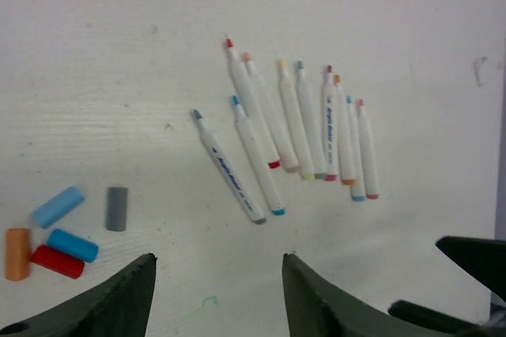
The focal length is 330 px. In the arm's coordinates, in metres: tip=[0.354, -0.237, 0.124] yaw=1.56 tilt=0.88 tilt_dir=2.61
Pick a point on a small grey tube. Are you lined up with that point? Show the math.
Small grey tube: pixel (117, 193)
Where the gripper would land if lowered straight down: (150, 222)
Gap right in the picture ≈ -0.023 m
Gap up in the picture ≈ 0.023 m
Picture right, in the arm's axes = (cos(yaw), sin(yaw)) = (cos(1.56), sin(1.56)) = (0.011, 1.000)
Picture up, in the arm's axes = (-sin(yaw), cos(yaw)) = (-1.000, 0.011)
Move = gap right × picture right + gap up × picture up = -0.023 × (0.011, 1.000) + 0.023 × (-1.000, 0.011) = (-0.023, -0.023) m
New position = tip + move = (0.354, -0.237) + (-0.023, -0.023) = (0.331, -0.260) m
Length of the move = √((-0.023)² + (-0.023)²) = 0.033 m
Lined up (within 0.02 m)? 0.033 ≥ 0.02, so no
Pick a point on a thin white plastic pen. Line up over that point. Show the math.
Thin white plastic pen: pixel (207, 136)
Where the gripper would land if lowered straight down: (150, 222)
Gap right in the picture ≈ 0.045 m
Gap up in the picture ≈ 0.064 m
Picture right, in the arm's axes = (cos(yaw), sin(yaw)) = (cos(1.56), sin(1.56)) = (0.011, 1.000)
Picture up, in the arm's axes = (-sin(yaw), cos(yaw)) = (-1.000, 0.011)
Move = gap right × picture right + gap up × picture up = 0.045 × (0.011, 1.000) + 0.064 × (-1.000, 0.011) = (-0.064, 0.046) m
New position = tip + move = (0.354, -0.237) + (-0.064, 0.046) = (0.290, -0.191) m
Length of the move = √((-0.064)² + 0.046²) = 0.079 m
Lined up to begin with (within 0.02 m)? 0.079 ≥ 0.02, so no
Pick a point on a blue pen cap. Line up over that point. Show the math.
Blue pen cap: pixel (63, 241)
Where the gripper would land if lowered straight down: (150, 222)
Gap right in the picture ≈ -0.058 m
Gap up in the picture ≈ -0.006 m
Picture right, in the arm's axes = (cos(yaw), sin(yaw)) = (cos(1.56), sin(1.56)) = (0.011, 1.000)
Picture up, in the arm's axes = (-sin(yaw), cos(yaw)) = (-1.000, 0.011)
Move = gap right × picture right + gap up × picture up = -0.058 × (0.011, 1.000) + (-0.006) × (-1.000, 0.011) = (0.005, -0.058) m
New position = tip + move = (0.354, -0.237) + (0.005, -0.058) = (0.359, -0.295) m
Length of the move = √(0.005² + (-0.058)²) = 0.058 m
Lined up to begin with (within 0.02 m)? 0.058 ≥ 0.02, so no
